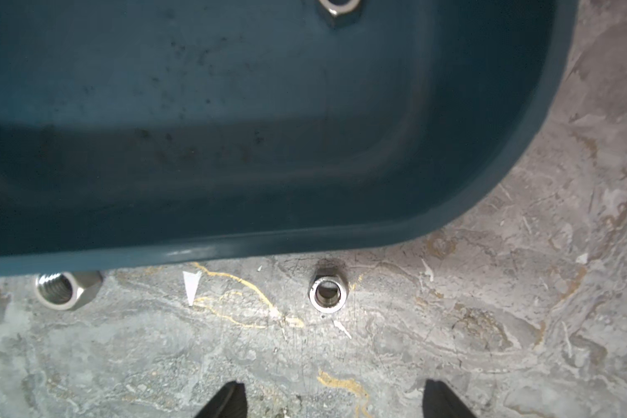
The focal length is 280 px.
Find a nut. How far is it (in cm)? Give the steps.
Position in the image: (69, 289)
Edges: (35, 292), (99, 290)
Size in pixels = √((99 - 35)² + (292 - 290)²) = 64 px
Real size ≈ 3.4 cm
Depth = focal length · real size / size in pixels = 280 · 3.4 / 64 = 14.9 cm
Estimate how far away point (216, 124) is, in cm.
12.7
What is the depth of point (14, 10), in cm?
11.6
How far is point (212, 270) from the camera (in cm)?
14.5
